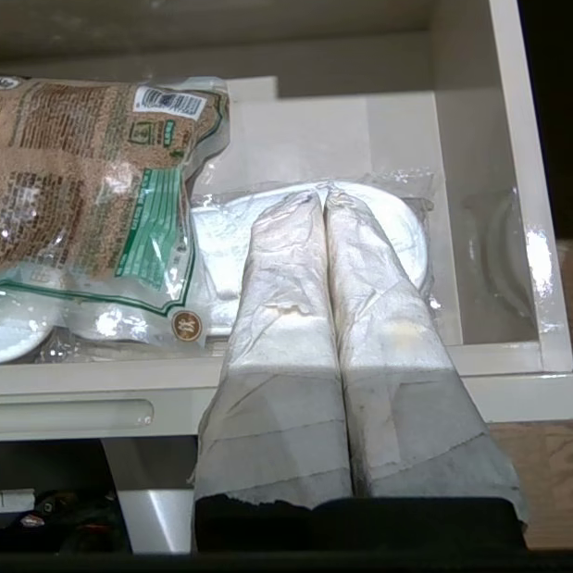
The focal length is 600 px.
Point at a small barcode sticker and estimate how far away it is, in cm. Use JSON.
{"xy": [182, 105], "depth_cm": 46.9}
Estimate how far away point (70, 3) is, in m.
0.448
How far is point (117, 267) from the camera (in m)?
0.423
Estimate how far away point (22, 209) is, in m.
0.439
